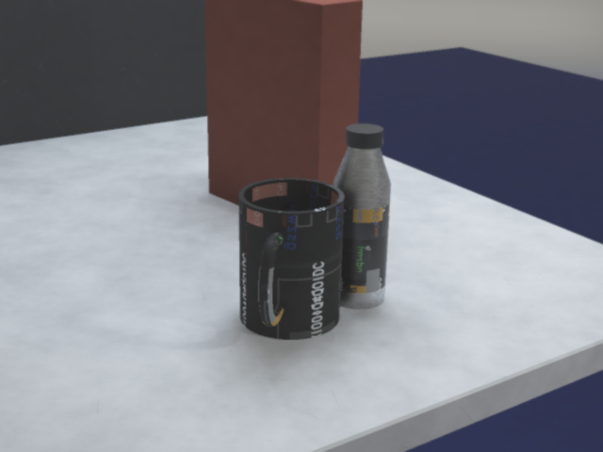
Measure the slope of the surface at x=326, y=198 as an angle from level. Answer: Approx. 90°.
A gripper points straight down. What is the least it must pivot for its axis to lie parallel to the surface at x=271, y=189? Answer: Approx. 0°.
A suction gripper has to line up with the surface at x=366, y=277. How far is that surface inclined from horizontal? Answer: Approx. 90°.
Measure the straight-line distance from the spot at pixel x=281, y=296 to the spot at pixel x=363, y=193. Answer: Approx. 11 centimetres.
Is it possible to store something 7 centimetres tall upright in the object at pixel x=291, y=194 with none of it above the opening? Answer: Yes.
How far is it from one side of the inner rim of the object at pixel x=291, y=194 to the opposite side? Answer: Approx. 7 centimetres.
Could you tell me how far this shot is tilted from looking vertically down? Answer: Approx. 69°.
